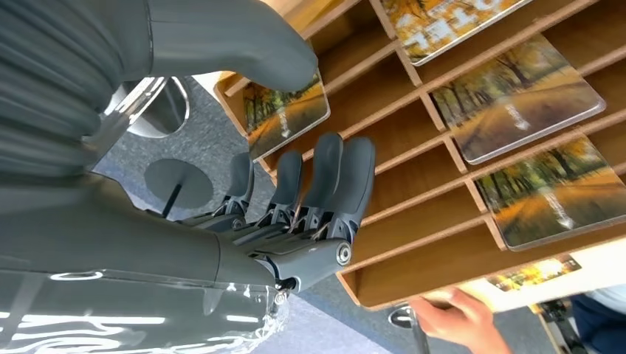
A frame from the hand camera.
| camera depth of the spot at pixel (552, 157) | 0.168 m. |
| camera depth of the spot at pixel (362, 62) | 0.157 m. |
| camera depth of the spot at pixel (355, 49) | 0.170 m. |
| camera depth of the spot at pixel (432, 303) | 0.486 m. |
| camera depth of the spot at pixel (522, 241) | 0.161 m. |
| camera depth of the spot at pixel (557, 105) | 0.138 m. |
